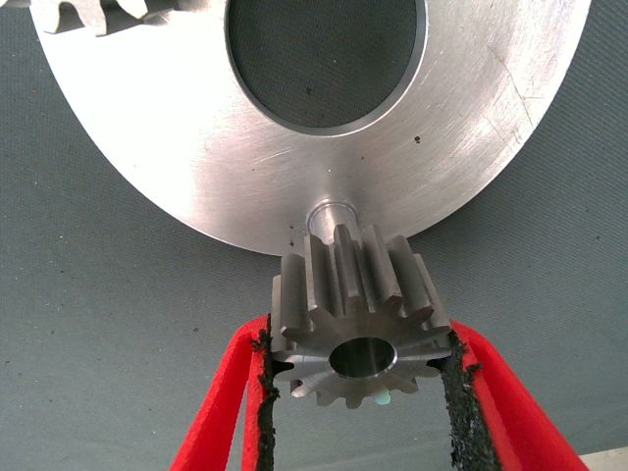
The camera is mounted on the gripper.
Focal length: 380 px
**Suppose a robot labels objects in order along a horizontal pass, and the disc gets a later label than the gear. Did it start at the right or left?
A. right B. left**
A

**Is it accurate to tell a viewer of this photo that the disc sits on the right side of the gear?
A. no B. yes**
A

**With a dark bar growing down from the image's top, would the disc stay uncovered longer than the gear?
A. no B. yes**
A

